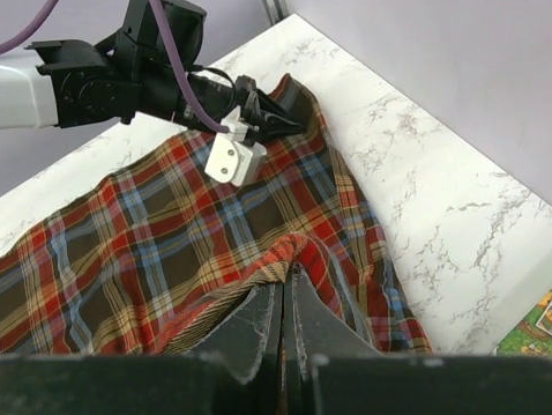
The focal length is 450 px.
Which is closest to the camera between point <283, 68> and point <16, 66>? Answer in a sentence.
Looking at point <283, 68> and point <16, 66>, what sits nearer the lens is point <16, 66>.

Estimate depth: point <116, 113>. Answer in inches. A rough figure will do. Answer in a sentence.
The z-distance from the camera to point <116, 113> is 17 in.

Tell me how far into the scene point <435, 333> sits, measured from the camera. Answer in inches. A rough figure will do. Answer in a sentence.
Seen from the camera, point <435, 333> lies at a depth of 16 in.

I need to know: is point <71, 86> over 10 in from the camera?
yes

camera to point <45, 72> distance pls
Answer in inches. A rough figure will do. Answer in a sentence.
Along the camera's viewing axis, point <45, 72> is 15 in out.

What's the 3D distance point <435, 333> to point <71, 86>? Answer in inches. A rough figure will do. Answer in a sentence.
Point <71, 86> lies at a distance from point <435, 333> of about 15 in.

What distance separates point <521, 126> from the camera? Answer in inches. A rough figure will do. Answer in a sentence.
Point <521, 126> is at a depth of 16 in.

